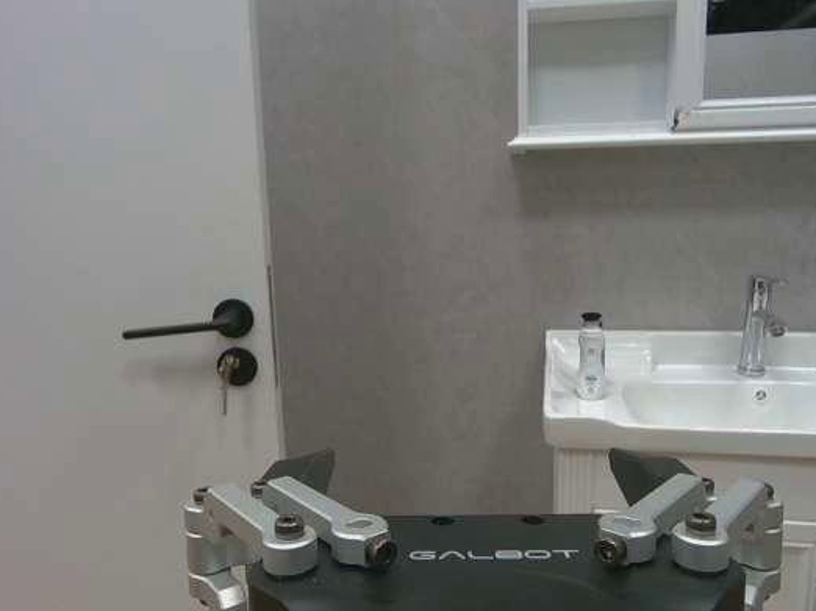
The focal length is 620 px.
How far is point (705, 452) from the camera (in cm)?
82.2
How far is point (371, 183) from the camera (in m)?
1.289
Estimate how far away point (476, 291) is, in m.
1.301
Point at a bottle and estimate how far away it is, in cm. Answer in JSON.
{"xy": [590, 386], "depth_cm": 103.6}
